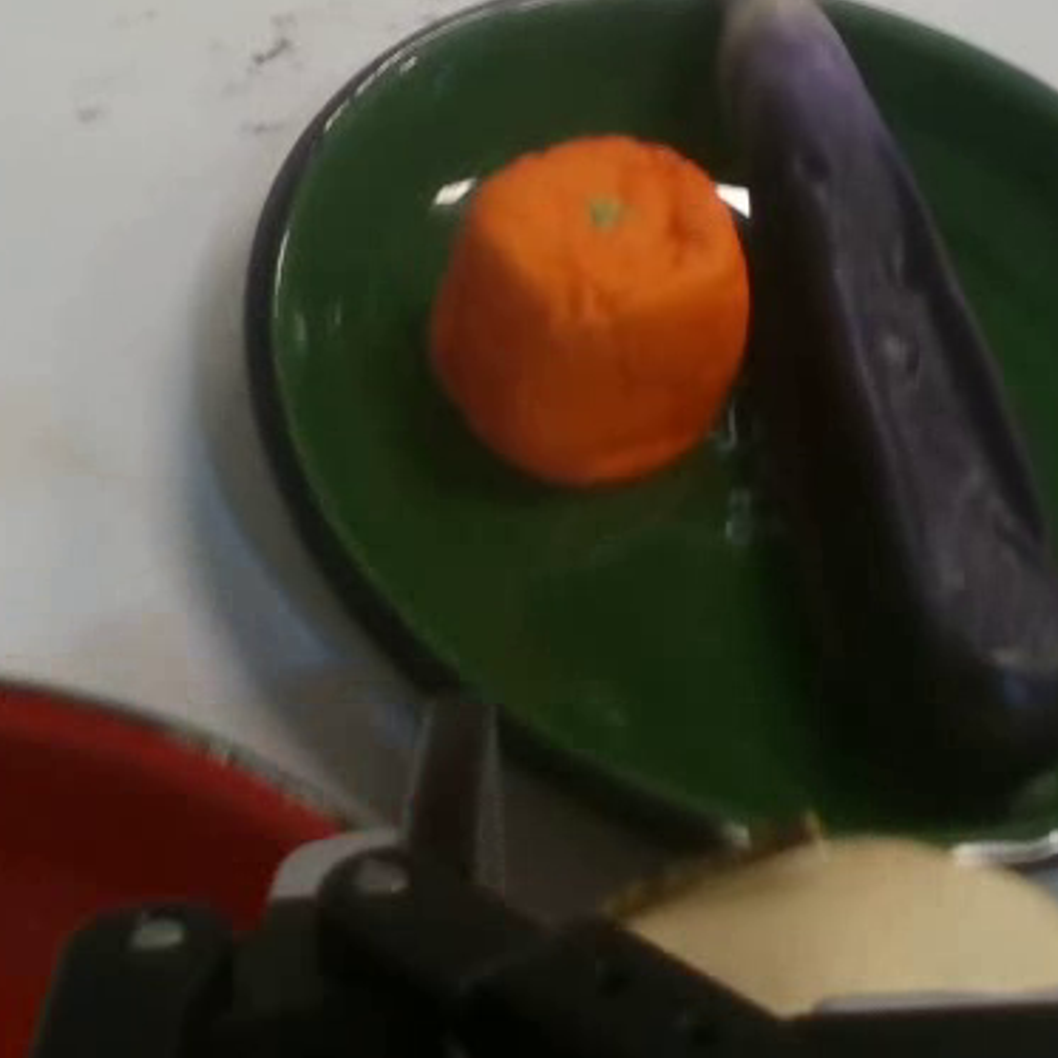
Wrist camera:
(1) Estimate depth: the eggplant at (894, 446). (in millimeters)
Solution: 322 mm
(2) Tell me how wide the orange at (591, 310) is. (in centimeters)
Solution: 6 cm
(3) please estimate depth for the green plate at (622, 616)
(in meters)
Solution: 0.33 m
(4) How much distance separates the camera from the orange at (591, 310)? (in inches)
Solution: 13 in
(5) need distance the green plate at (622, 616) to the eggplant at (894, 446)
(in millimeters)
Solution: 62 mm
